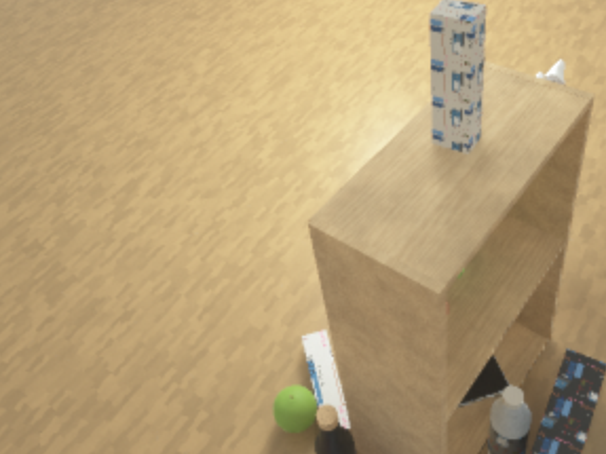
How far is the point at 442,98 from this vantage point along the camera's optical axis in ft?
2.412

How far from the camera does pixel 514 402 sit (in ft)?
3.164

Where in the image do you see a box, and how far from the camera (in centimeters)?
[562, 438], 95.4 centimeters

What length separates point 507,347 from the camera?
1.215 m

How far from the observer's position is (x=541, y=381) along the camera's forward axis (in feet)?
3.859

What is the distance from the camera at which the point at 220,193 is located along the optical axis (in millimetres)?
1625

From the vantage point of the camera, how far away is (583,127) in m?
0.846

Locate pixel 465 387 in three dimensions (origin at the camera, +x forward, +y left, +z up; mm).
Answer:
(880, -214, -207)

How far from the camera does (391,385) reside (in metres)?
0.873

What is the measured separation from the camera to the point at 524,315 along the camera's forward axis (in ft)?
3.979

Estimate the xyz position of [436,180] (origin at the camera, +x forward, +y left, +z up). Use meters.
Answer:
(0.754, -0.155, 0.056)
